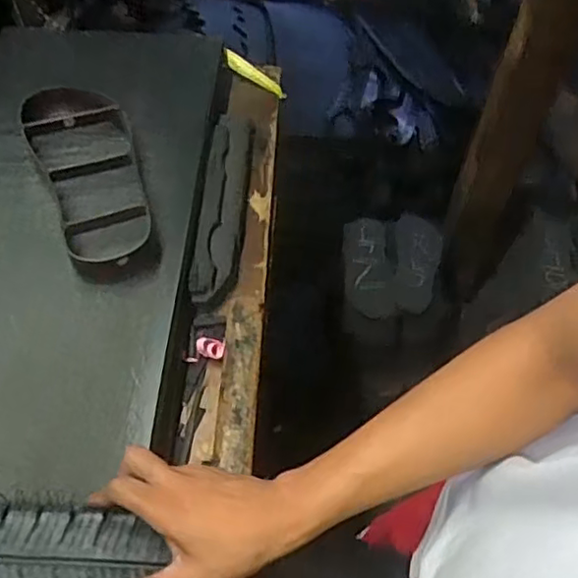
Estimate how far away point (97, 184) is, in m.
0.651
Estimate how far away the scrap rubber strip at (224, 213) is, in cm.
74.2
